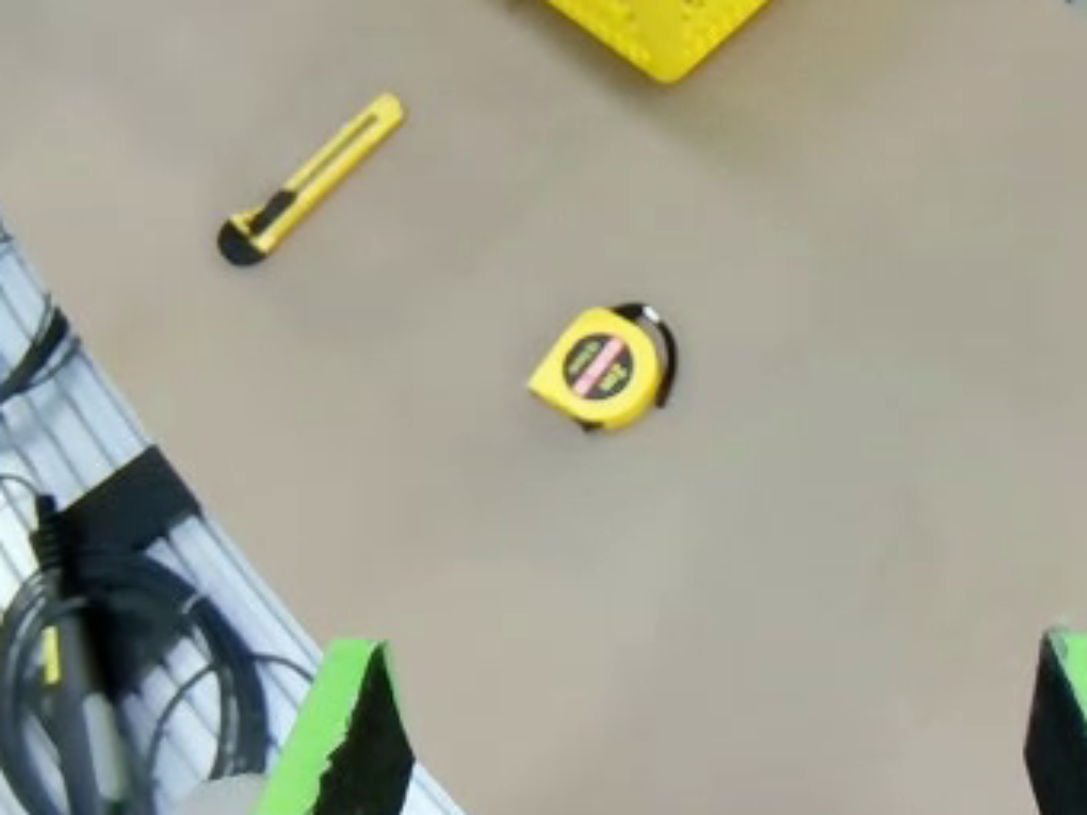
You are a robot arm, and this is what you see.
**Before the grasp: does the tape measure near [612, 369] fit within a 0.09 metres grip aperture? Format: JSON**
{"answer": true}

